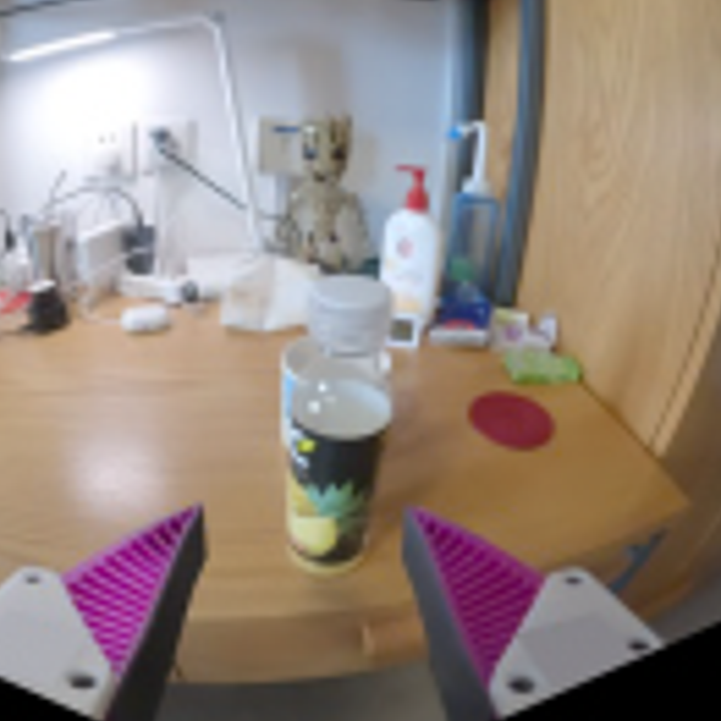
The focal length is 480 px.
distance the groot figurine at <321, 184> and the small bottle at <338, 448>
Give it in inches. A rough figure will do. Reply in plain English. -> From the groot figurine at <321, 184> to the small bottle at <338, 448> it is 17 inches.
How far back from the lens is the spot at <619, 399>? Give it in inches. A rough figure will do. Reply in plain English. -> The spot at <619, 399> appears at a camera distance of 19 inches.
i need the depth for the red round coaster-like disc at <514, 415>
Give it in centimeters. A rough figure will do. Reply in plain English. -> The depth of the red round coaster-like disc at <514, 415> is 47 centimeters.
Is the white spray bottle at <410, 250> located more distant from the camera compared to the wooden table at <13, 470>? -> yep
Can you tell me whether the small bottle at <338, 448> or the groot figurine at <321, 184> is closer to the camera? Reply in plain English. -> Of the small bottle at <338, 448> and the groot figurine at <321, 184>, the lower depth value goes to the small bottle.
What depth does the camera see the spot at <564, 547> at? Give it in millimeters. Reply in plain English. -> The spot at <564, 547> has a depth from the camera of 325 millimeters.
